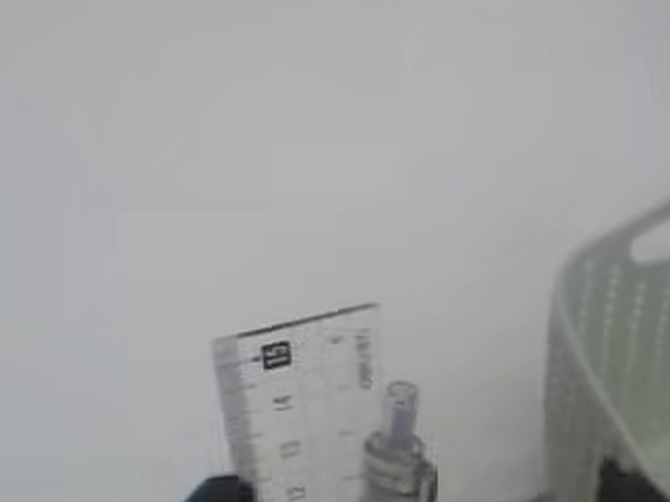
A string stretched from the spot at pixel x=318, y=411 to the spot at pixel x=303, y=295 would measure 8.7 in.
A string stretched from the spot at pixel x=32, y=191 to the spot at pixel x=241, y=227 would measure 3.7 in.
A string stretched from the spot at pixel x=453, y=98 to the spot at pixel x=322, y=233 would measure 5.1 in.
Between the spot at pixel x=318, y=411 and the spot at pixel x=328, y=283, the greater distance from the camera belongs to the spot at pixel x=328, y=283.
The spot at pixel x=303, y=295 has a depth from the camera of 15.7 in.
